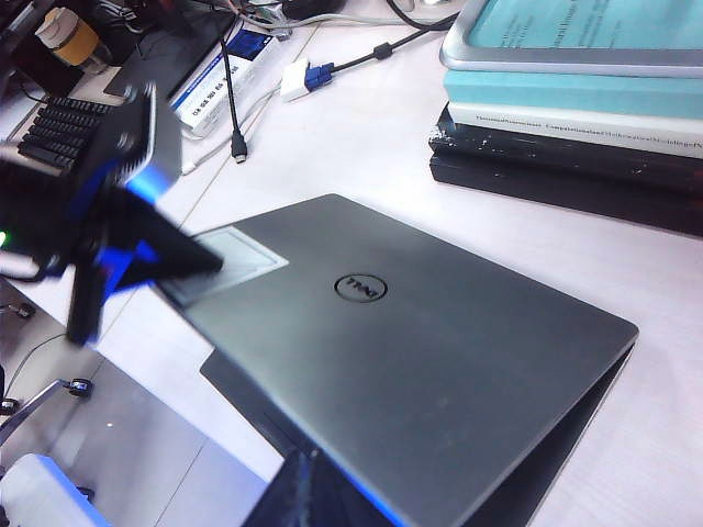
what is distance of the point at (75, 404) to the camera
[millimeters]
The point at (75, 404) sits about 1766 mm away.

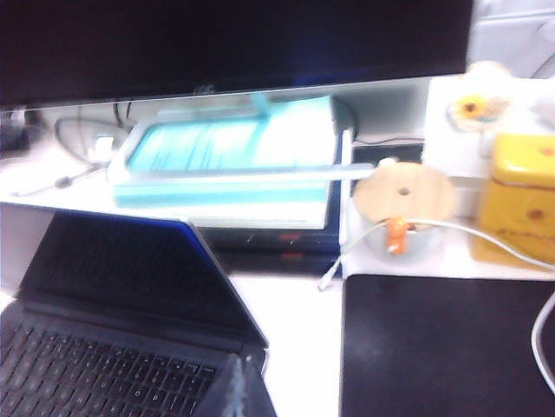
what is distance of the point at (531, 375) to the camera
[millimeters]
The point at (531, 375) sits about 349 mm away.

